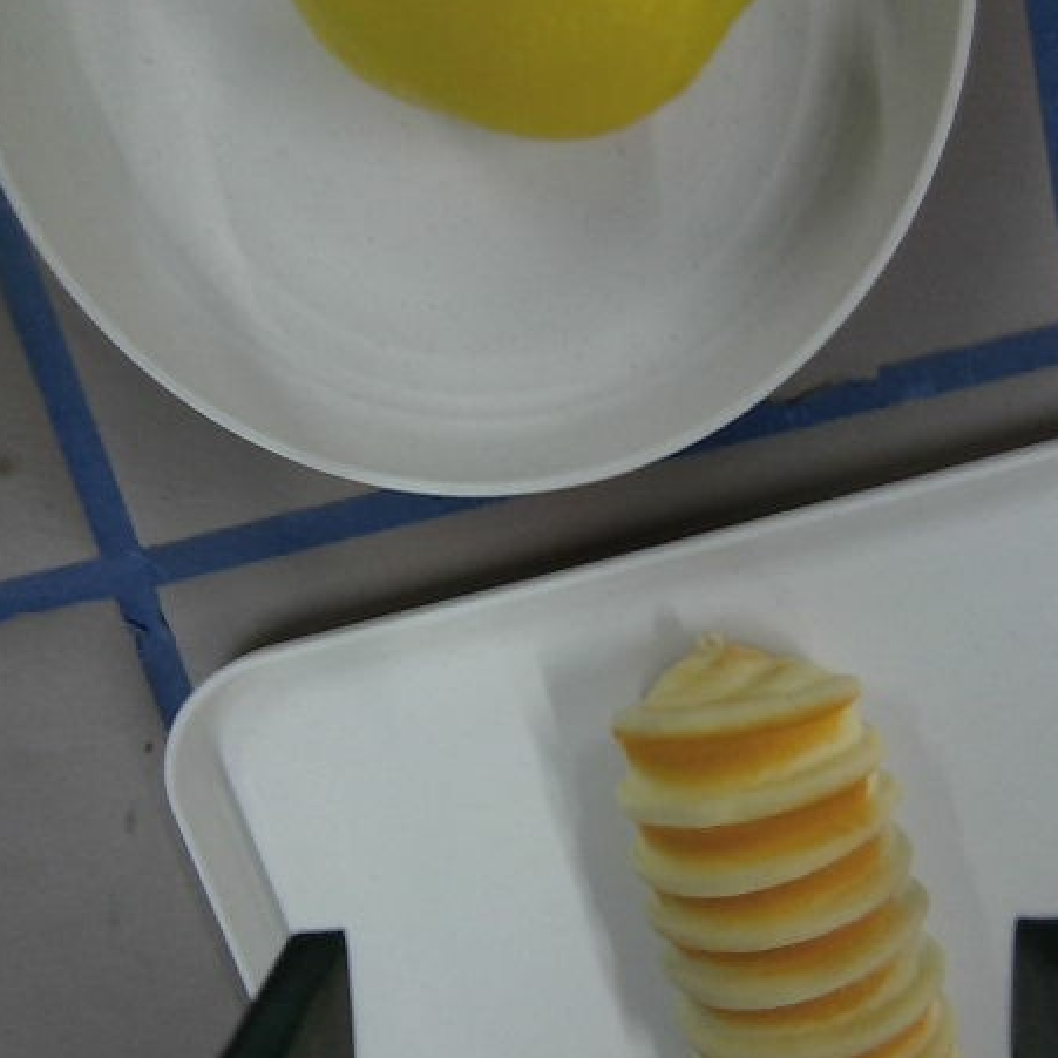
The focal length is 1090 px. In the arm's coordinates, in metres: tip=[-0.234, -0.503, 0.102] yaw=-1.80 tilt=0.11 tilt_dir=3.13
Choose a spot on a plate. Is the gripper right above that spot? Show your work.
Plate: pixel (414, 299)
Going straight down, the gripper lands at: (636, 720)
Gap right in the picture ≈ -0.048 m
Gap up in the picture ≈ 0.096 m
Picture right, in the arm's axes = (cos(yaw), sin(yaw)) = (cos(-1.80), sin(-1.80)) = (-0.227, -0.974)
Picture up, in the arm's axes = (-sin(yaw), cos(yaw)) = (0.974, -0.227)
Move = gap right × picture right + gap up × picture up = -0.048 × (-0.227, -0.974) + 0.096 × (0.974, -0.227) = (0.104, 0.025) m
Goal = tip + move = (-0.234, -0.503) + (0.104, 0.025) = (-0.130, -0.478) m
Length of the move = √(0.104² + 0.025²) = 0.107 m
Lined up (within 0.02 m)? 0.107 ≥ 0.02, so no
